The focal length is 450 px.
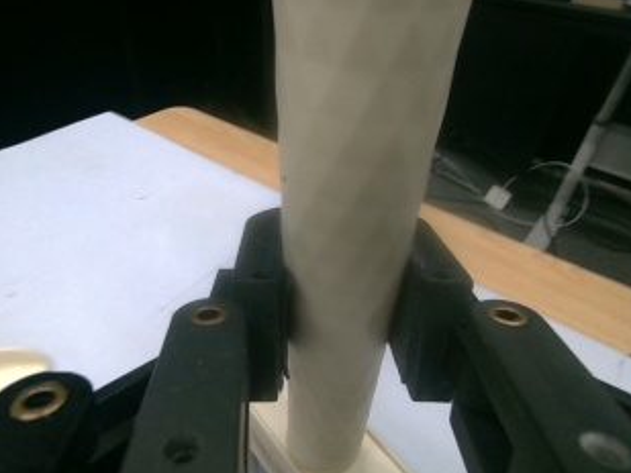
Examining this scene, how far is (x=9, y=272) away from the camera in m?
0.290

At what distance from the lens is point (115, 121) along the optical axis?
0.470 m

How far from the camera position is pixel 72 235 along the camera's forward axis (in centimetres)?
32.4

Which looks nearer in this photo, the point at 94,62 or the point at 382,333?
the point at 382,333

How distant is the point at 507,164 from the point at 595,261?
0.452m

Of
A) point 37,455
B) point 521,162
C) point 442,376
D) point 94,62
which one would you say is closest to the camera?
point 37,455

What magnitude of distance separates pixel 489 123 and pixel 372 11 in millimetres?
1788

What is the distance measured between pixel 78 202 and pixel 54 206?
18 mm

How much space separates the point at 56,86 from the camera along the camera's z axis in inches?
41.98

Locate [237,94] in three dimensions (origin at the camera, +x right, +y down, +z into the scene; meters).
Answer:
(-0.264, -0.482, 1.492)

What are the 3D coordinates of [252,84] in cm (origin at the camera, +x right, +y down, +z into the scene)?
(-20.7, -49.6, 143.6)

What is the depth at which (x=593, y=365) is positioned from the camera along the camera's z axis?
0.878 ft

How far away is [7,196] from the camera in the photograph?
0.355 metres

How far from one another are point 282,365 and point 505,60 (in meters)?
1.699

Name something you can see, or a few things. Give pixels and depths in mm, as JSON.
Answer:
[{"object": "shaft", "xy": [346, 245], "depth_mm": 73}]

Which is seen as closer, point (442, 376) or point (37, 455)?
point (37, 455)

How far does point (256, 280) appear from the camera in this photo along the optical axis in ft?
0.252

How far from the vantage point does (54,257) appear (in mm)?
303
